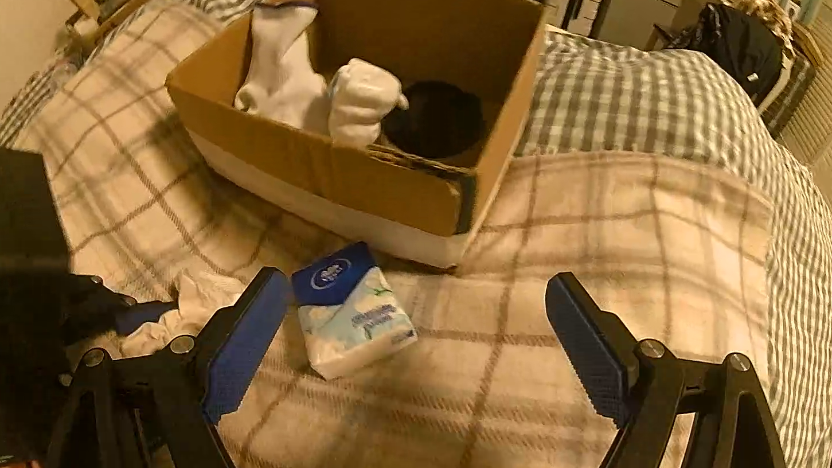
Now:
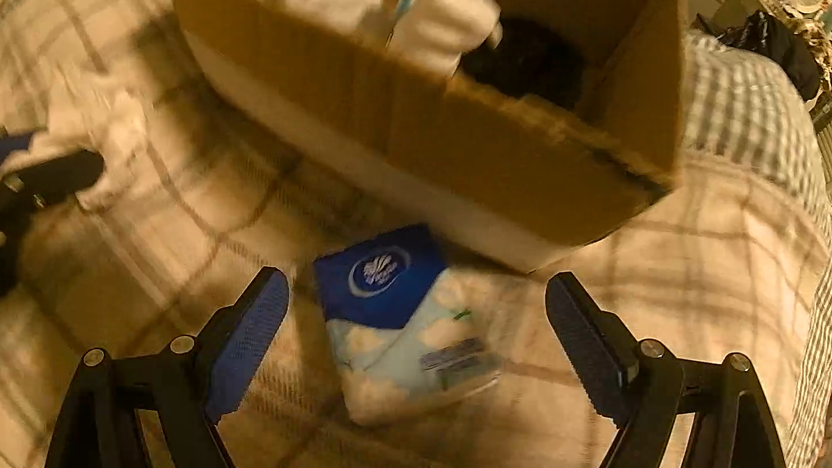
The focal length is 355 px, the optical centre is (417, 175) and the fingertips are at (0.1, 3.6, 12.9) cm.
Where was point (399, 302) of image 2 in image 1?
[341, 288]
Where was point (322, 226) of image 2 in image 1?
[300, 259]
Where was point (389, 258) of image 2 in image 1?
[337, 265]
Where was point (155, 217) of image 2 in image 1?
[181, 263]
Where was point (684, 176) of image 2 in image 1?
[584, 174]
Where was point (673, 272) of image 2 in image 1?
[572, 251]
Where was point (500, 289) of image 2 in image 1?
[424, 282]
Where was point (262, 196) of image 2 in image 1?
[256, 244]
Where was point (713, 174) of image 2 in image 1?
[615, 166]
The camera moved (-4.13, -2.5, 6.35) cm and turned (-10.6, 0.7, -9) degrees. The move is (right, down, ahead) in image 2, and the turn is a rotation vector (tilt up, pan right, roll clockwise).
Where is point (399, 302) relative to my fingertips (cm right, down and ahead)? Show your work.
Same point in image 1: (341, 288)
Lens distortion: small
Corrected for the turn = (341, 288) rotated by (10.6, -0.7, 9) degrees = (328, 206)
Parallax in y = 206 - 302 = -96 px
Pixels from centre = 206 - 175 = 31 px
Depth = (focal length * move down - pixels from centre * move ahead) / parallax = (355 * (-2.5) - 31 * 6.35) / (-96) = (-887.5 - 196.85) / (-96) = -1084.35 / (-96) = 11.3 cm
Right of the camera ≈ -0.6 cm
Down from the camera ≈ 4.2 cm
From the fingertips = (right, down, depth) - fingertips = (-0.6, 4.2, 11.3) - (0.1, 3.6, 12.9) = (-0.7, 0.6, -1.6) cm
Between the fingers? yes
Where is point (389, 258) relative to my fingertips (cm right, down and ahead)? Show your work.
Same point in image 1: (337, 265)
Lens distortion: small
Corrected for the turn = (337, 265) rotated by (10.6, -0.7, 9) degrees = (327, 184)
Parallax in y = 184 - 258 = -74 px
Pixels from centre = 184 - 175 = 9 px
Depth = (focal length * move down - pixels from centre * move ahead) / parallax = (355 * (-2.5) - 9 * 6.35) / (-74) = (-887.5 - 57.15) / (-74) = -944.65 / (-74) = 12.8 cm
Right of the camera = (x - centre x) * depth / focal length = (389 - 417) * 12.8 / 355 = -1.0 cm
Down from the camera = (y - centre y) * depth / focal length = (258 - 175) * 12.8 / 355 = 3.0 cm
From the fingertips = (right, down, depth) - fingertips = (-1.0, 3.0, 12.8) - (0.1, 3.6, 12.9) = (-1.1, -0.6, -0.1) cm
Between the fingers? yes
